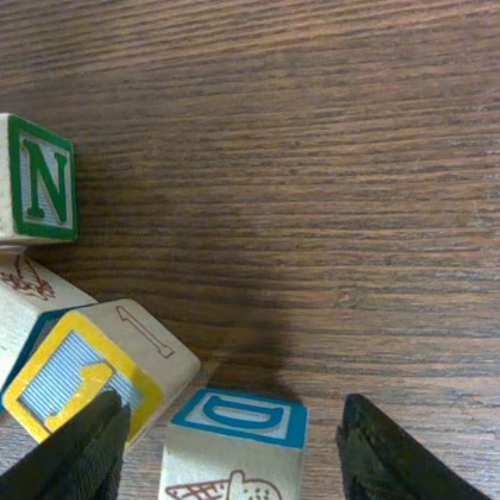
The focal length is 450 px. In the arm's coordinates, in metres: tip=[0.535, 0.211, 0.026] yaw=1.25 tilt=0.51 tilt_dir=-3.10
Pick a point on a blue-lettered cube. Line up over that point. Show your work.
Blue-lettered cube: pixel (236, 433)
Going straight down, the gripper lands at: (238, 403)
Error right in the image: about 0.001 m
Error up in the image: about -0.004 m
Image right, in the arm's axes = (cos(yaw), sin(yaw)) = (cos(1.25), sin(1.25)) = (0.315, 0.949)
Image up, in the arm's axes = (-sin(yaw), cos(yaw)) = (-0.949, 0.315)
Move = error right * image right + error up * image up = 0.001 * (0.315, 0.949) + (-0.004) * (-0.949, 0.315) = (0.004, 0.000) m
New position = tip + move = (0.535, 0.211) + (0.004, 0.000) = (0.539, 0.211) m
Distance to move = sqrt(0.004^2 + 0.000^2) = 0.004 m
Already lined up (within 0.02 m)? 0.004 < 0.02, so yes
